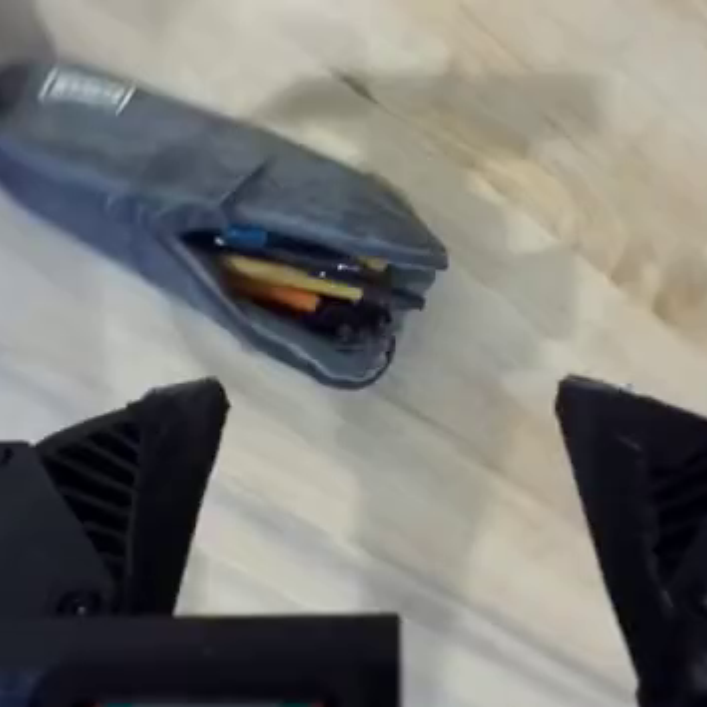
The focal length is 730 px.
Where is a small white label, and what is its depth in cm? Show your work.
Location: (70, 86)
Endpoints: (44, 83), (131, 97)
Span in the image = √((131 - 44)² + (97 - 83)²) = 88 px
True span ≈ 4.0 cm
Depth = focal length × true span / span in the image = 730 × 4.0 / 88 = 33.2 cm
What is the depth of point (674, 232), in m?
0.432
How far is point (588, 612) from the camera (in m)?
0.505
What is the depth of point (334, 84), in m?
0.388
